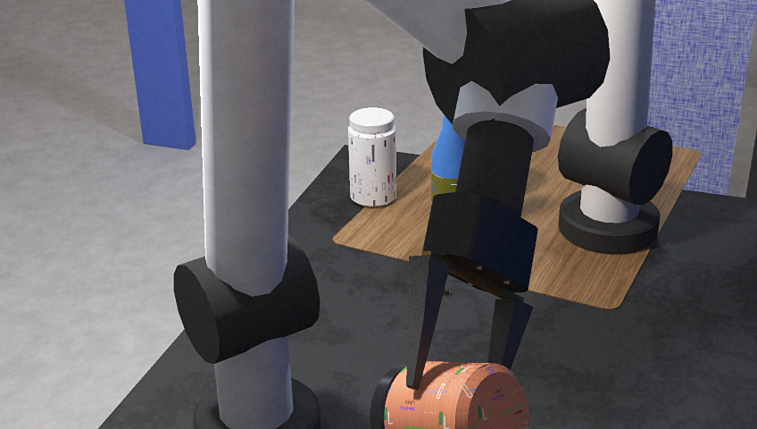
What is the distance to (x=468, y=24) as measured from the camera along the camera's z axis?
32.32 inches

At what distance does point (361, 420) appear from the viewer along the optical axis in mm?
1180

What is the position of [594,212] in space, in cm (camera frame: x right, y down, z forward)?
(30.2, -0.3, 148.9)

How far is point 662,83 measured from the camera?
8.824ft

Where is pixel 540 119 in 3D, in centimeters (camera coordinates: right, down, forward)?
(12.5, -7.3, 82.4)

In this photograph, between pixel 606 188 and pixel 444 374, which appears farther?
pixel 606 188

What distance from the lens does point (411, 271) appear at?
30.55 inches

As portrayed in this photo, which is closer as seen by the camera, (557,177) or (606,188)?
(606,188)

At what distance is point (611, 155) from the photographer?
4.677 feet

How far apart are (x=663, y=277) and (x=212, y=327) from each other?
2.226 ft

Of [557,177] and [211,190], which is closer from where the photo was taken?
[211,190]

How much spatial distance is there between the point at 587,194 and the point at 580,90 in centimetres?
64.2

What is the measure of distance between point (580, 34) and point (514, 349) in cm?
25.3

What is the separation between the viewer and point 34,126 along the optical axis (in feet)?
11.35

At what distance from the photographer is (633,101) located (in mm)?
1395

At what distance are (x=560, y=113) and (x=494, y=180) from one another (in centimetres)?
274.0

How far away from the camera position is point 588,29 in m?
0.85
